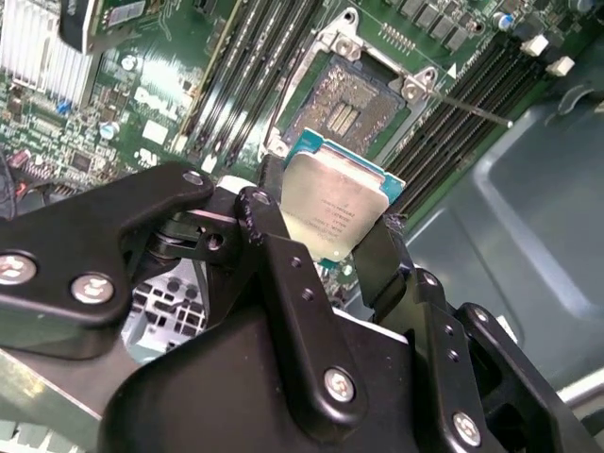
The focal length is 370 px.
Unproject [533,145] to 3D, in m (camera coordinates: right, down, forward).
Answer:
(0.134, -0.045, 0.213)

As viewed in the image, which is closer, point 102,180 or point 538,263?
point 538,263

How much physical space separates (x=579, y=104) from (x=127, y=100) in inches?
9.97

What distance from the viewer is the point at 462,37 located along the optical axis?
0.19 metres

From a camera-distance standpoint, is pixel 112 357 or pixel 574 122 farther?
pixel 574 122

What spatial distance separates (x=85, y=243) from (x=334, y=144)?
93mm

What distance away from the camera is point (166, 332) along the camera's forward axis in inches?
9.22

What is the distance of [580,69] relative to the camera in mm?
202

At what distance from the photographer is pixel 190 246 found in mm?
102

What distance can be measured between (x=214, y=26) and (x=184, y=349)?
0.614 feet

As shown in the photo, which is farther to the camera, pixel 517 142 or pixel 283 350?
pixel 517 142

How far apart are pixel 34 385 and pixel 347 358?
50 millimetres

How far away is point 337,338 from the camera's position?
0.233ft

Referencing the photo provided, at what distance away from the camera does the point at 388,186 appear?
0.14m

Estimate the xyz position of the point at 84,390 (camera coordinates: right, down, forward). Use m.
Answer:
(-0.033, 0.025, 0.056)

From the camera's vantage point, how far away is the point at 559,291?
0.16m

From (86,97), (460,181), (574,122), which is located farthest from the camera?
(460,181)

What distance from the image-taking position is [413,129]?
0.754 ft

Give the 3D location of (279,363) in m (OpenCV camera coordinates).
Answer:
(-0.004, 0.025, 0.068)

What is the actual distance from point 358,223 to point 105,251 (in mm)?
102

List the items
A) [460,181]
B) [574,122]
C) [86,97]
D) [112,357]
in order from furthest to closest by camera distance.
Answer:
[460,181] > [86,97] > [574,122] > [112,357]

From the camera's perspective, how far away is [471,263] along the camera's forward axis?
0.21 m

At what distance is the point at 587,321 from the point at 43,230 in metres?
0.18
